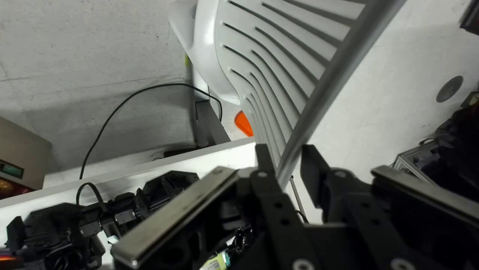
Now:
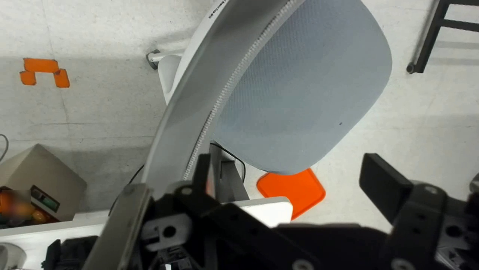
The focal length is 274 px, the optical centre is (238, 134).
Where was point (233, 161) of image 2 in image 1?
[208, 100]
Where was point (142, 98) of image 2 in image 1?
[91, 39]
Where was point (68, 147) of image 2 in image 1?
[18, 107]
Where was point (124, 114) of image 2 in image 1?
[75, 61]
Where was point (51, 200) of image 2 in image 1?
[12, 167]
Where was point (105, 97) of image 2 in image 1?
[46, 43]
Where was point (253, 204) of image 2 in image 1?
[235, 146]
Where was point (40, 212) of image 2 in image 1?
[3, 181]
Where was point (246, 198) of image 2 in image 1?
[226, 138]
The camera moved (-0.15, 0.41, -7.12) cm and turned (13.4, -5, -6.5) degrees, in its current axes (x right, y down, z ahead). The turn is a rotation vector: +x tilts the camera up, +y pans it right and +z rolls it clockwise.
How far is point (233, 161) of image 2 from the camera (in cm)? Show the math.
In image 1: (208, 100)
Lens distortion: small
With the camera's turn undone = (208, 100) rotated by (-13.4, 5, 6.5) degrees = (233, 162)
Disparity in y = 162 − 161 = 1 px, too small to triangulate
Depth ≈ 132.7 cm
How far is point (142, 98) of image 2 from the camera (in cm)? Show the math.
In image 1: (91, 39)
Lens distortion: small
With the camera's turn undone = (91, 39) rotated by (-13.4, 5, 6.5) degrees = (135, 96)
Disparity in x = 135 − 142 = -7 px, too small to triangulate
Depth ≈ 114.0 cm
